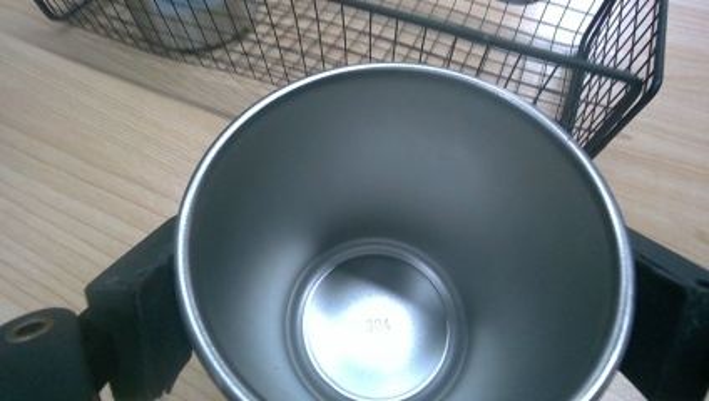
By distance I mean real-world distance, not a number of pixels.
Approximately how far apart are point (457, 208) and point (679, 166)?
0.187 meters

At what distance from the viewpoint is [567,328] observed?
0.233 feet

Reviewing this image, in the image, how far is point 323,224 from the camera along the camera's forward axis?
10.5 centimetres

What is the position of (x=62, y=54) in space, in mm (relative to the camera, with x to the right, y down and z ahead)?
(-211, -106, 262)

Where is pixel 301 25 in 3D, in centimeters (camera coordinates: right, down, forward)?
(-3.9, -13.2, 27.3)

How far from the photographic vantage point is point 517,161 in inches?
3.23

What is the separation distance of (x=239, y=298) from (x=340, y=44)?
22.3 cm

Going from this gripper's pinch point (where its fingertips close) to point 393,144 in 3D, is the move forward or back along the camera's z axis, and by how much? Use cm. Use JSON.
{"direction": "back", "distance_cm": 1.9}

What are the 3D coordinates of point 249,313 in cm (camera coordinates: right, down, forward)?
(-2.4, 2.6, 8.4)

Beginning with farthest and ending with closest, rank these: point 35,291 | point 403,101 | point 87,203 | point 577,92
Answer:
1. point 577,92
2. point 87,203
3. point 35,291
4. point 403,101

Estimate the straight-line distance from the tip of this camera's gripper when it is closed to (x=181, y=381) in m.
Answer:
0.111

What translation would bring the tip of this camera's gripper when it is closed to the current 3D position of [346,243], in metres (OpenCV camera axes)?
(-0.011, 0.007, 0.003)

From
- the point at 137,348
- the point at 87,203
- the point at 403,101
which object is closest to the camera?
the point at 137,348

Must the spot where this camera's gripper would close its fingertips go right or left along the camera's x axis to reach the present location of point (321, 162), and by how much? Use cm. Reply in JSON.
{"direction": "left", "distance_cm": 1.7}

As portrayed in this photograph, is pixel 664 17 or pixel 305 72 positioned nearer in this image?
pixel 664 17

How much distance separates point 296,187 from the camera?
0.305ft

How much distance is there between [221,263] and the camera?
0.075 m

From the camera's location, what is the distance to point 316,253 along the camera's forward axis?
111 mm

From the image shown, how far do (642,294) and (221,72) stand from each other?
254 mm

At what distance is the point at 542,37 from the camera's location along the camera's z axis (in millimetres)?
262

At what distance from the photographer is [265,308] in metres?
0.091

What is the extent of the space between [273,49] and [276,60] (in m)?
0.014

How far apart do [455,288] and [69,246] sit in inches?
7.45

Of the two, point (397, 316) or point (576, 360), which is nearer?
point (576, 360)

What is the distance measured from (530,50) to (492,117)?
70 millimetres

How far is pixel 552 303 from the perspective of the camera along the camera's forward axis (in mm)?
77

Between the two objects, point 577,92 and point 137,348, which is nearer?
point 137,348
